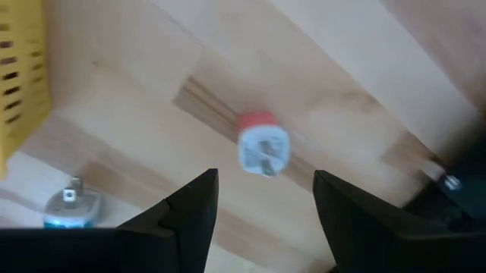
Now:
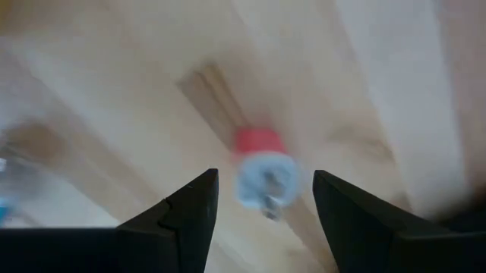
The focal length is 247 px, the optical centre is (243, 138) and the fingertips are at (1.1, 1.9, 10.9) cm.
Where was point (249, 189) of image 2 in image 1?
[250, 157]
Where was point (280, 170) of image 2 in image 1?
[273, 138]
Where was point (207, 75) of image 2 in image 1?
[190, 87]
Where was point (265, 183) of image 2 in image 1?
[262, 149]
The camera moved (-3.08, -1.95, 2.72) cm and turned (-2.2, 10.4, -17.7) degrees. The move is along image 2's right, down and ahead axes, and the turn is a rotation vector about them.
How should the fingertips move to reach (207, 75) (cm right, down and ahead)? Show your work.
Match in image 1: (190, 87)
Lens distortion: small
With the camera's turn undone = (190, 87) rotated by (2.2, -10.4, 17.7) degrees = (162, 52)
Shift in x = 162 - 207 = -45 px
Pixels from centre = 162 - 243 = -81 px
Depth = (focal length * move right - pixels from centre * move ahead) / shift = (247 * (-3.08) - (-81) * 2.72) / (-45) = (-760.76 - (-220.32)) / (-45) = -540.44 / (-45) = 12.0 cm
Right of the camera = (x - centre x) * depth / focal length = (207 - 243) * 12.0 / 247 = -1.7 cm
Down from the camera = (y - centre y) * depth / focal length = (75 - 138) * 12.0 / 247 = -3.1 cm
From the fingertips = (right, down, depth) - fingertips = (-1.7, -3.1, 12.0) - (1.1, 1.9, 10.9) = (-2.8, -5.0, 1.1) cm
Between the fingers? no
